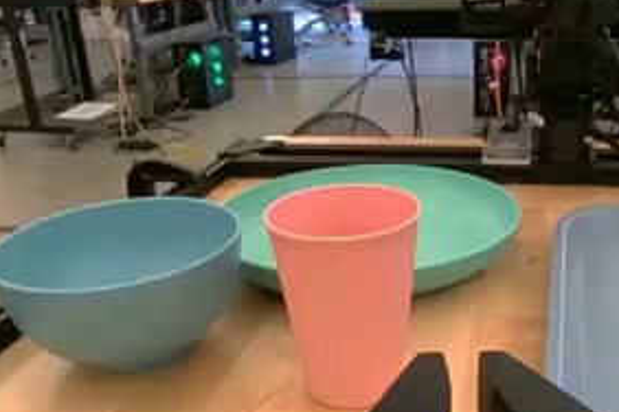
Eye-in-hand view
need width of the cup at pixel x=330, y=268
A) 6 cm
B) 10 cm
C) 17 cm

A)

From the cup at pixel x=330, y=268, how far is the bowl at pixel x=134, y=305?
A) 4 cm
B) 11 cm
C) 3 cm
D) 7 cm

B)

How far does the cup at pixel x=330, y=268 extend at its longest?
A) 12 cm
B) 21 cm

A)

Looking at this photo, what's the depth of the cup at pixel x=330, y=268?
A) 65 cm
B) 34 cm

B)

